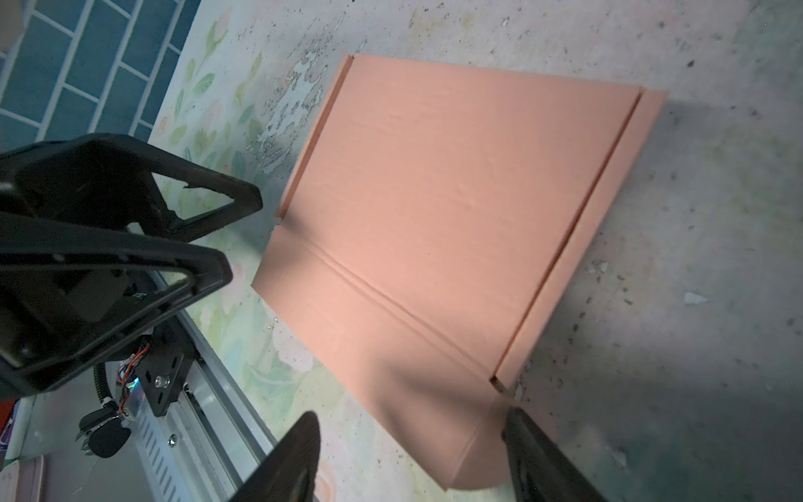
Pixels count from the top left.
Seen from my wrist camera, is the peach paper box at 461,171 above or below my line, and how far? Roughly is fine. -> 7 cm up
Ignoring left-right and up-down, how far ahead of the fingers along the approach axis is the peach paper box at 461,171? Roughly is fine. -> 6 cm
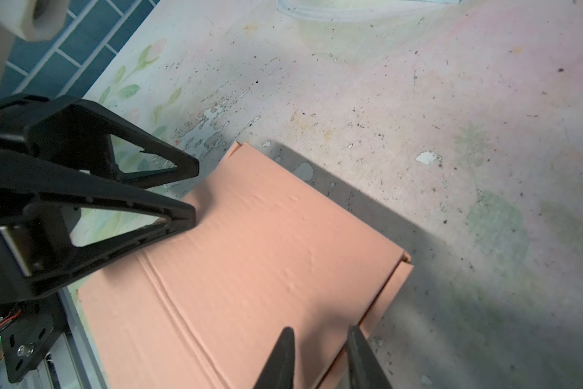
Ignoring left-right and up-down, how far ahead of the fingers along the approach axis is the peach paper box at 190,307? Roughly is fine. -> 3 cm
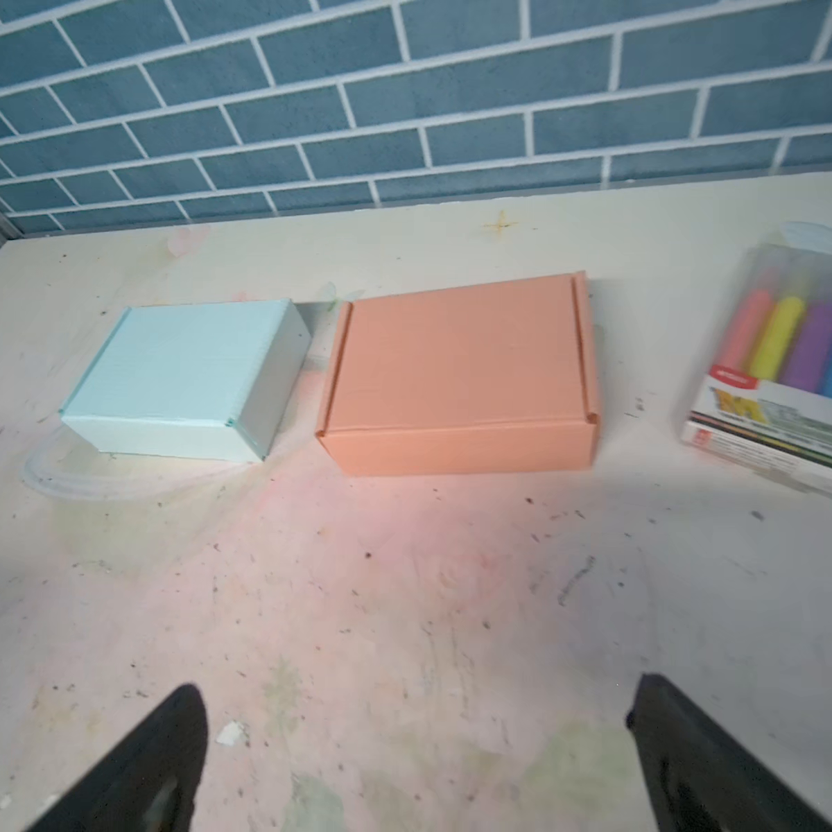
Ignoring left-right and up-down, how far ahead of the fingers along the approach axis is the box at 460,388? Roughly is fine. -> 18 cm
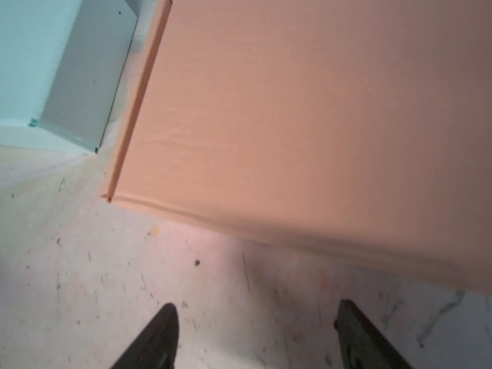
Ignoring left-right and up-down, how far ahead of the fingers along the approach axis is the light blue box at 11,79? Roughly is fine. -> 10 cm
